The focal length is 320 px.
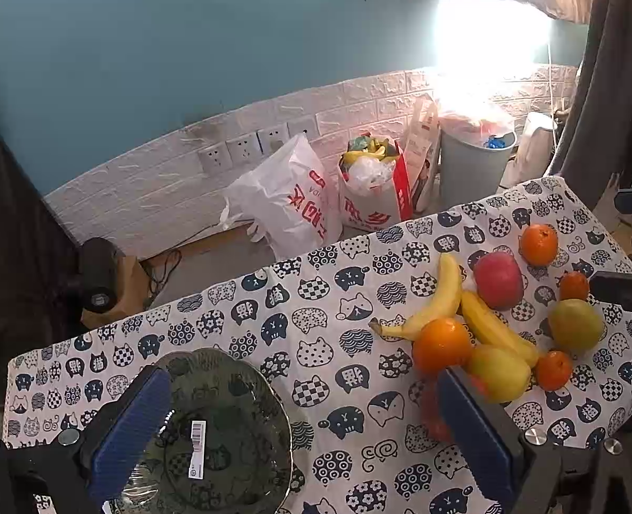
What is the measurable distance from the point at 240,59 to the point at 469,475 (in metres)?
0.891

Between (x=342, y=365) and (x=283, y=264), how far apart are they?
0.163 m

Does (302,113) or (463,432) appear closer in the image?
(463,432)

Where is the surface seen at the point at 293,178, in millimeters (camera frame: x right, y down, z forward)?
(-56, -200, 807)

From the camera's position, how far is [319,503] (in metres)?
0.251

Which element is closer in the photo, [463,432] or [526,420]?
[463,432]

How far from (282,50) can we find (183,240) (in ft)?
2.183

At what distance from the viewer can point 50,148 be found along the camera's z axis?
62.4 centimetres

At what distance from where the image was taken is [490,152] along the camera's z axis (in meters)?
0.759

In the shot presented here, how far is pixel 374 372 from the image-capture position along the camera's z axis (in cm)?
34.8

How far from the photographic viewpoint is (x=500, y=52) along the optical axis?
79.3cm

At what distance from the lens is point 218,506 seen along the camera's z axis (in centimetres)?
27.0

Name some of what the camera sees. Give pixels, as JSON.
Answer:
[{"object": "green glass bowl", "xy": [218, 451]}]

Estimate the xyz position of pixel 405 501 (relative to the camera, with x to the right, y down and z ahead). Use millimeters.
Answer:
(93, 240, 244)

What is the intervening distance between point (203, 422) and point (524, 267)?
0.500 meters

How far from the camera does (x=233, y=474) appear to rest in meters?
0.296

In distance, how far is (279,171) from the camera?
803mm

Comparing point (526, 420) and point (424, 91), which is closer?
point (526, 420)
